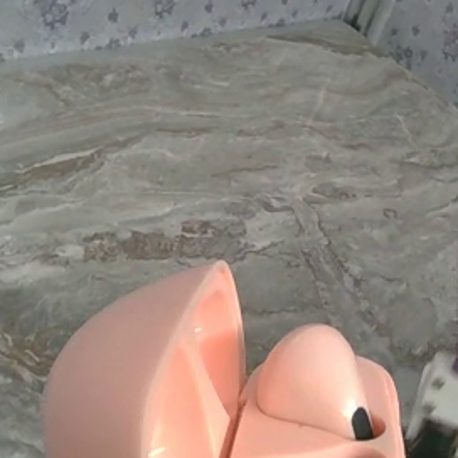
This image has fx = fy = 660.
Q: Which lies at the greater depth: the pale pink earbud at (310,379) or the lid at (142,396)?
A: The pale pink earbud, by depth.
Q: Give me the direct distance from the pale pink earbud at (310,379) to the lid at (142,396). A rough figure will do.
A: About 1 in, straight-line.
